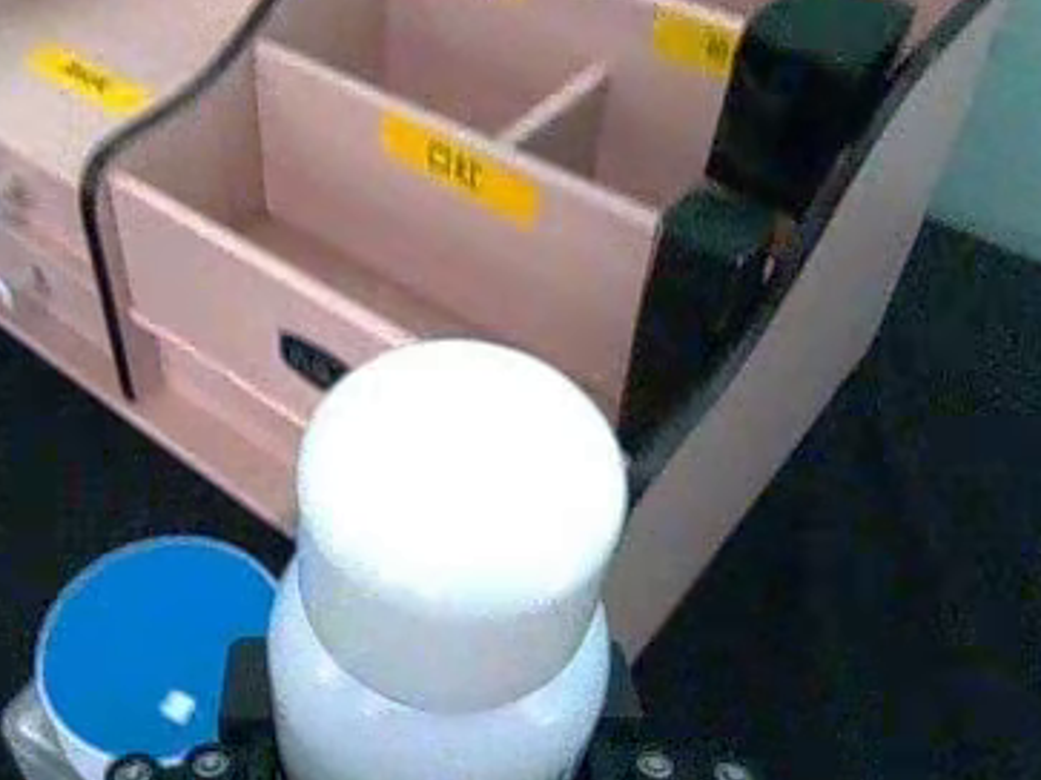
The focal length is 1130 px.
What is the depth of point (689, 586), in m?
0.306
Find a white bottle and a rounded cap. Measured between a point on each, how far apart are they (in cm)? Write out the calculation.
White bottle: at (440, 626), depth ≈ 10.7 cm
Rounded cap: at (457, 468), depth ≈ 11.1 cm
Offset across the image ≈ 1.5 cm
Depth offset = 11.1 − 10.7 = 0.4 cm
Straight-line distance = √(offset across the image² + depth offset²) = √(1.5² + 0.4²) = 1.6 cm
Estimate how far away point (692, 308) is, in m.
0.233
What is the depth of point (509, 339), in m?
0.311
